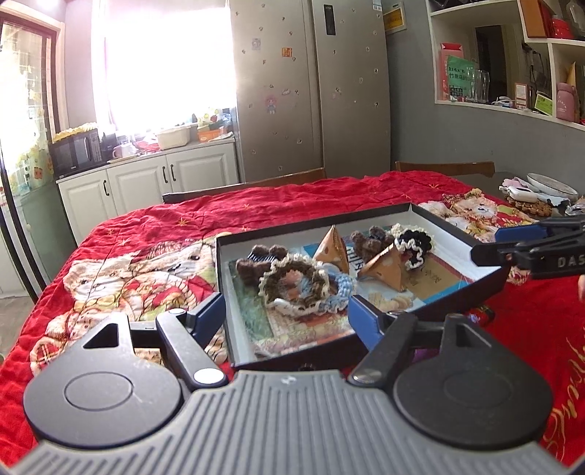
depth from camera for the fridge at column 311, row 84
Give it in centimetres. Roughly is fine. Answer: ~130 cm
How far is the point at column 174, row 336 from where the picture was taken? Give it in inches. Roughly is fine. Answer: ~3 in
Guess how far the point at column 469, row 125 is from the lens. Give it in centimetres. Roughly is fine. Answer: ~101 cm
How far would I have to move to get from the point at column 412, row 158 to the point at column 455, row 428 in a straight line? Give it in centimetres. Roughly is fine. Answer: ~166 cm
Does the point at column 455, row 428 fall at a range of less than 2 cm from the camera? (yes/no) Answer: no
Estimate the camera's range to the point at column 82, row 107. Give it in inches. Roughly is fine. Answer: ~60 in
